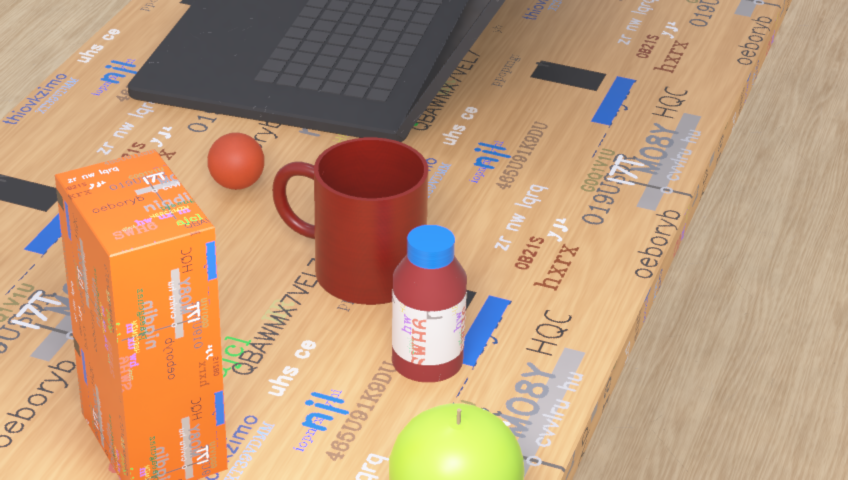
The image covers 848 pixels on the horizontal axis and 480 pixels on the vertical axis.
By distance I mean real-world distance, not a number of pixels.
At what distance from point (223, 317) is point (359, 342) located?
9.7 cm

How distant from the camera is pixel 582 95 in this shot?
1488mm

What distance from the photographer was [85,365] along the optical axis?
1109 mm

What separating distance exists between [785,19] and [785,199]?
0.533 metres

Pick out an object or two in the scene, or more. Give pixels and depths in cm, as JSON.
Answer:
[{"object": "box", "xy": [144, 317], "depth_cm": 101.9}, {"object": "ball", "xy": [235, 161], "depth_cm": 133.6}]

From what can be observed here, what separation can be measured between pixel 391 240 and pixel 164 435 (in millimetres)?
231

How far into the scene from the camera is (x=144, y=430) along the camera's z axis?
1065 mm

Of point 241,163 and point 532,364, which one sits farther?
point 241,163

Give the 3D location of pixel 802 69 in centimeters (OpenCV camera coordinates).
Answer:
(59.5, -26.8, 285.0)

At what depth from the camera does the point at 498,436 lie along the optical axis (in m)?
1.046

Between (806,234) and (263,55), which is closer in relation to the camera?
(263,55)

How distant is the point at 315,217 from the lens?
1.248 meters

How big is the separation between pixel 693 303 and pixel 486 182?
1026mm

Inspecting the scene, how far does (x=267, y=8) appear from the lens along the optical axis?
1.571 meters

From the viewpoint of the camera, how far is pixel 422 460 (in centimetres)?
103.5

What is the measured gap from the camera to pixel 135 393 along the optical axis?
104.6 cm

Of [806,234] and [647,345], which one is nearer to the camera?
[647,345]

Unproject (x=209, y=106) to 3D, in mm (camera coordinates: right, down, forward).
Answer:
(-171, -107, 1447)
